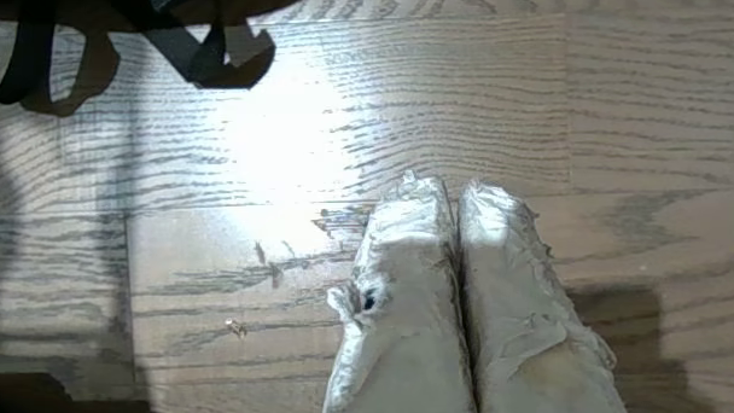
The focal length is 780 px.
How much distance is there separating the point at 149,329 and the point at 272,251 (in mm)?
108

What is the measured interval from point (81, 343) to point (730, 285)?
481 mm

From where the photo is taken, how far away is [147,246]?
0.575 metres

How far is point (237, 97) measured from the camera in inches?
22.68

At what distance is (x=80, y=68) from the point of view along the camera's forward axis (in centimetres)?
58.0

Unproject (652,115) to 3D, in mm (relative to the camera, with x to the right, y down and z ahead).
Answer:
(207, -66, 565)

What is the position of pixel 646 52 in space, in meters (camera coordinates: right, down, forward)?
(0.202, -0.111, 0.566)

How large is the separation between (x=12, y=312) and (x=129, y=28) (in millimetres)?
228

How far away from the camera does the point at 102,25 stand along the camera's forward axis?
58.0 cm

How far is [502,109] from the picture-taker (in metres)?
0.569

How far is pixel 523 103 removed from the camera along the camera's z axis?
568 mm

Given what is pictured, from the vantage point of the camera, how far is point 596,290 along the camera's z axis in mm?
562

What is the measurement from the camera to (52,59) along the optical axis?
1.905ft

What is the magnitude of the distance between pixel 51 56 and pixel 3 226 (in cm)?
13.1

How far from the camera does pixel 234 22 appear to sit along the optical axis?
580mm

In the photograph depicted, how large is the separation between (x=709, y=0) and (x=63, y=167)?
48.8 cm

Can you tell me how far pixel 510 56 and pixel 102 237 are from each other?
0.327m

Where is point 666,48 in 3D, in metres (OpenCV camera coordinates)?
(0.217, -0.114, 0.566)
